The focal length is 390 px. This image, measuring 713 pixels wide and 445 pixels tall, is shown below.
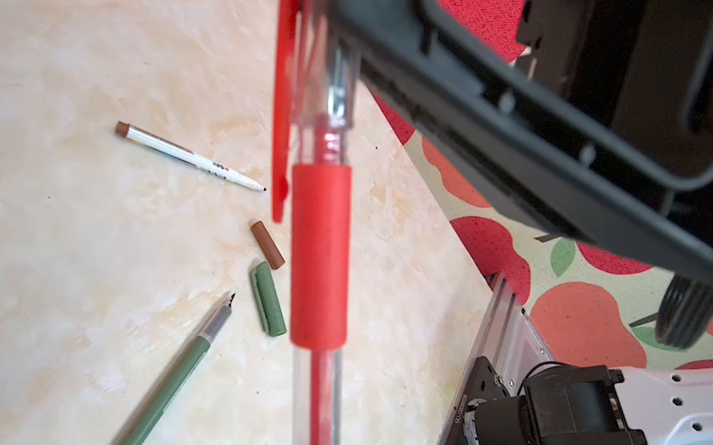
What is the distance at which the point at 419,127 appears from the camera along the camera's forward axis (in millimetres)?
84

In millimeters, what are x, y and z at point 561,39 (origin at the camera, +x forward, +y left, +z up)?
(96, -45, 38)

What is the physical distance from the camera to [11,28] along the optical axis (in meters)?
0.254

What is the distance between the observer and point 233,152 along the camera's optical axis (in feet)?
1.182

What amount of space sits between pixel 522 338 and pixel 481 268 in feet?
0.416

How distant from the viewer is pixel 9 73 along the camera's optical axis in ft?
0.789

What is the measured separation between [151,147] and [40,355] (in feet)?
0.519

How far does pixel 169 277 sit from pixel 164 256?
0.015m

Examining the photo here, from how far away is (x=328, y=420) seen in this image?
67 millimetres

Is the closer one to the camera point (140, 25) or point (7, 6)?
point (7, 6)

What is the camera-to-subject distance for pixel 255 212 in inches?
13.70

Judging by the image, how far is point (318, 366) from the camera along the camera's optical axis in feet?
0.216

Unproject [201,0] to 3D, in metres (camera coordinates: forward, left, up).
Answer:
(0.423, 0.170, 0.226)

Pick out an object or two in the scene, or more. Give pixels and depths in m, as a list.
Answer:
- red pen (319, 257): 0.063 m

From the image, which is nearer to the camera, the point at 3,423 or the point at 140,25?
the point at 3,423

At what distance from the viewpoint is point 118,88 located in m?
0.297

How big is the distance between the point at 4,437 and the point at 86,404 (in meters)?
0.036

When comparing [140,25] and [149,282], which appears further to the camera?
[140,25]
